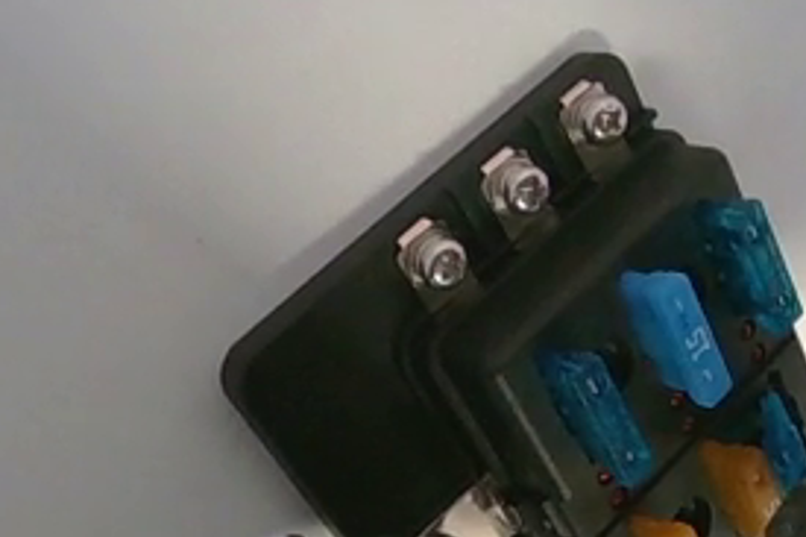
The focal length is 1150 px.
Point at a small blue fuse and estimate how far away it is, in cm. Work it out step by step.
Pixel: (740, 239)
Edge pixels: (725, 204), (775, 332)
Span in the image = √((775 - 725)² + (332 - 204)²) = 137 px
Actual span ≈ 1.9 cm
Distance from the camera = focal length · actual span / span in the image = 1150 · 1.9 / 137 = 15.9 cm
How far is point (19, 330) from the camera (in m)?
0.128
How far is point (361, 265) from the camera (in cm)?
14.4
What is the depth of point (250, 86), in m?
0.135
